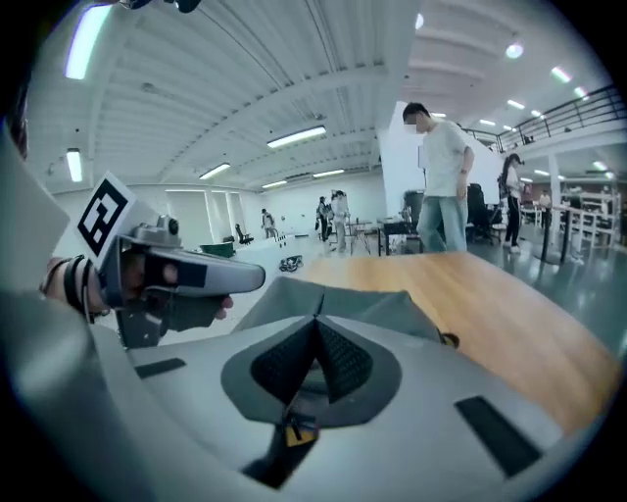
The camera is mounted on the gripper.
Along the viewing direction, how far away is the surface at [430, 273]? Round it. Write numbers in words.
fifty-seven centimetres

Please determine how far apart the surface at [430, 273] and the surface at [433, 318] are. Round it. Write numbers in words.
thirty-two centimetres

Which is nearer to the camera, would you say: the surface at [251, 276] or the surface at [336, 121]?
the surface at [251, 276]

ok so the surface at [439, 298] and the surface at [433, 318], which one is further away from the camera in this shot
the surface at [439, 298]

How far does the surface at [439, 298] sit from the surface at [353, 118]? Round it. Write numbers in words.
three hundred forty-eight centimetres

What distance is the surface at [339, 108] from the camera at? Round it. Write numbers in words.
two hundred twelve centimetres

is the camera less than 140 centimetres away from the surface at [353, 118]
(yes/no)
no

